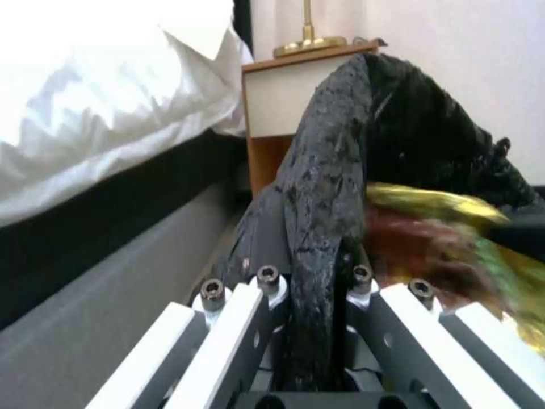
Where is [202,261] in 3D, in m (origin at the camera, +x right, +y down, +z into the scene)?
(-0.215, 0.120, 0.833)

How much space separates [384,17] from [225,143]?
64.0cm

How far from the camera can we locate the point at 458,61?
914mm

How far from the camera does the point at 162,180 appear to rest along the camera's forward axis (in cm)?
64.2

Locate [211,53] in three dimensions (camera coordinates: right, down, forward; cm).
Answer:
(-13.2, -24.2, 58.2)

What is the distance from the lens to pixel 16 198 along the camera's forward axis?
1.138ft

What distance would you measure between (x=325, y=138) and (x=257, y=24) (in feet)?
3.70

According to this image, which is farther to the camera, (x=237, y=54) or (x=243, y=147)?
(x=243, y=147)

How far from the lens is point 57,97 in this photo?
0.38m

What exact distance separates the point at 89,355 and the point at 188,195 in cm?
36.4

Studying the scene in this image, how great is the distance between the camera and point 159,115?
55.2cm

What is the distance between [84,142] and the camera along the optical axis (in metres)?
0.42

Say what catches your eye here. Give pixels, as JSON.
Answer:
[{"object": "black bag", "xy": [323, 239]}, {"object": "packet", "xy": [448, 239]}]

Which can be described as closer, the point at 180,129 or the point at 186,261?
the point at 180,129

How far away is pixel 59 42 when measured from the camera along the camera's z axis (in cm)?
39.8

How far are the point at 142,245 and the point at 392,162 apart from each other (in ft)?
1.78

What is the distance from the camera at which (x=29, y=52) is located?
362 millimetres

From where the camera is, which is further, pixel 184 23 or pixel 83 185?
pixel 184 23
